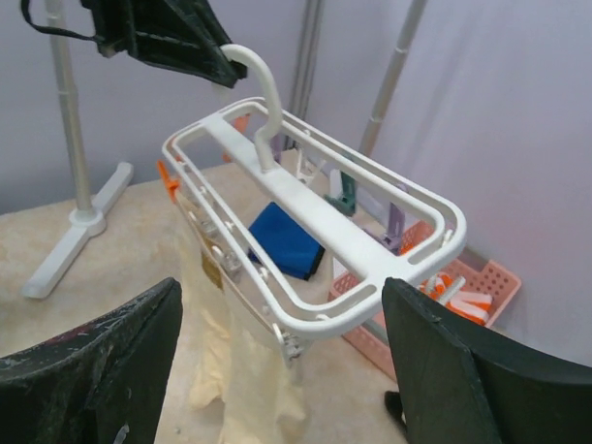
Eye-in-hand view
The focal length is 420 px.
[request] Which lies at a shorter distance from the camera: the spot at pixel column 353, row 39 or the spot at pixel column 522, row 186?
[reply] Of the two, the spot at pixel column 353, row 39 and the spot at pixel column 522, row 186, the one nearest the camera is the spot at pixel column 522, row 186.
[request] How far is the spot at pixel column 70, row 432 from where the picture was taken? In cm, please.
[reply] From the viewpoint of this photo, the spot at pixel column 70, row 432 is 7.2 centimetres away.
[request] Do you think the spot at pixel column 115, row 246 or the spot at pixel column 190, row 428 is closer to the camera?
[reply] The nearer to the camera, of the spot at pixel column 115, row 246 and the spot at pixel column 190, row 428, is the spot at pixel column 190, row 428.
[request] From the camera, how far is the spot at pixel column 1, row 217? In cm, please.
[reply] From the lens, the spot at pixel column 1, row 217 is about 73.9 centimetres away.
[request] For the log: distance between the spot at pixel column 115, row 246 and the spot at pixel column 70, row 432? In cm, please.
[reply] The 3D distance between the spot at pixel column 115, row 246 and the spot at pixel column 70, row 432 comes to 71.7 centimetres.
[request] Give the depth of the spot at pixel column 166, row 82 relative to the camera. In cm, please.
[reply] The spot at pixel column 166, row 82 lies at roughly 82.8 centimetres from the camera.
